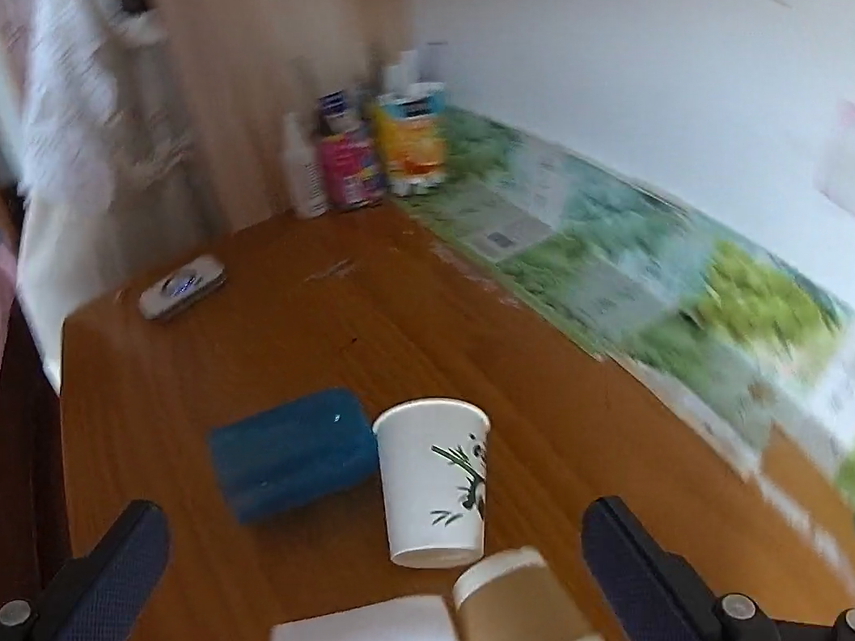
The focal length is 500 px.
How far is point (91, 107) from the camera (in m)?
0.482
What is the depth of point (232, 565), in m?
0.304
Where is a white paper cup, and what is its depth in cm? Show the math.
Pixel: (431, 442)
Edges: (383, 483), (485, 483)
Size in pixels = 485 - 383 = 102 px
Actual size ≈ 5.9 cm
Depth = focal length · actual size / size in pixels = 500 · 5.9 / 102 = 28.9 cm
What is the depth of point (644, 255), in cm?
40.7
